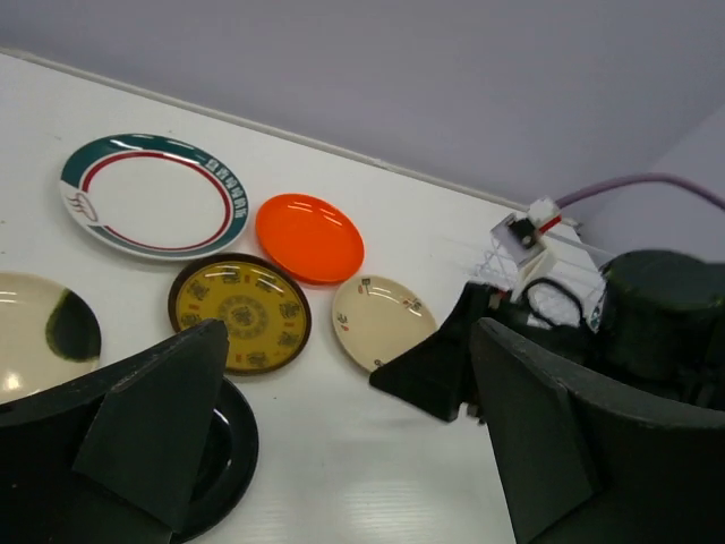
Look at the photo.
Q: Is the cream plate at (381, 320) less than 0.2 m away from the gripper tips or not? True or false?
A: False
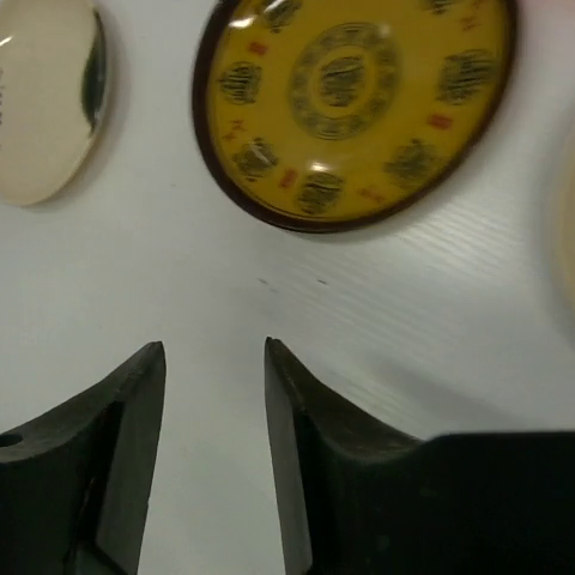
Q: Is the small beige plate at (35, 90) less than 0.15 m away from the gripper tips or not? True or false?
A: False
